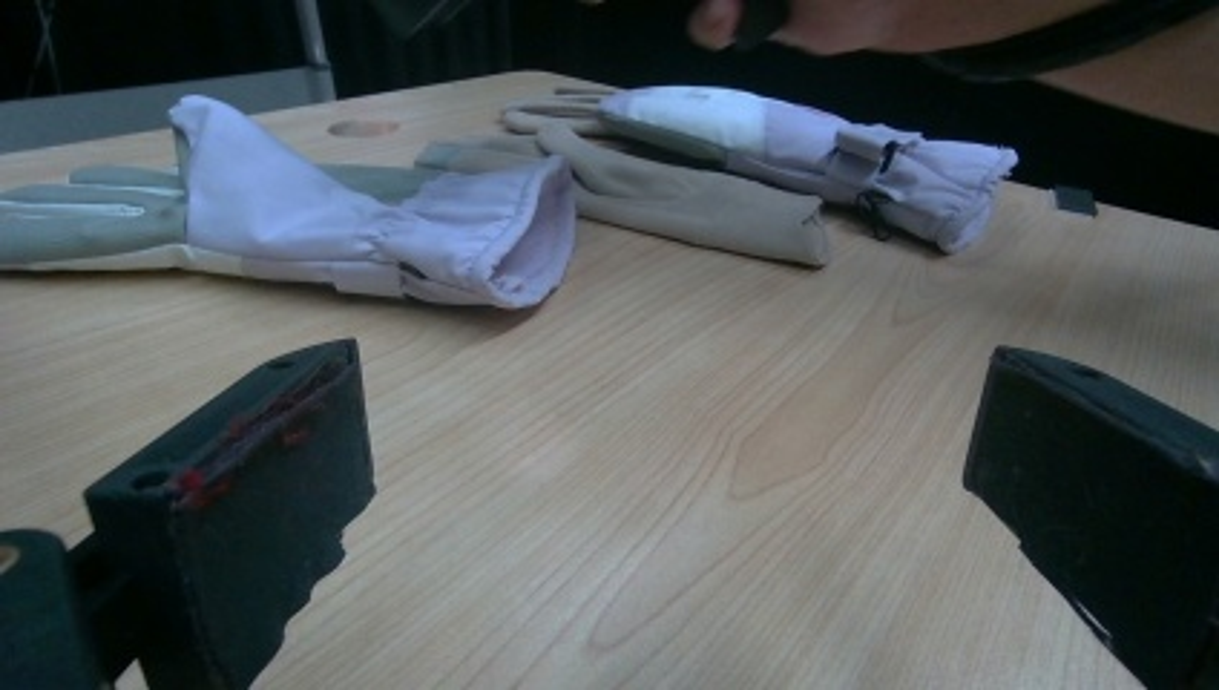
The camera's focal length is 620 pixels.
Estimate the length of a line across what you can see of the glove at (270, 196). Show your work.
True size ≈ 23.5 cm
Edge pixels: (71, 181), (573, 220)
Size in pixels = √((573 - 71)² + (220 - 181)²) = 504 px
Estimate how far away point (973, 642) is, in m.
0.140
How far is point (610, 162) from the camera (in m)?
0.349
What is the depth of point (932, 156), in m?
0.327
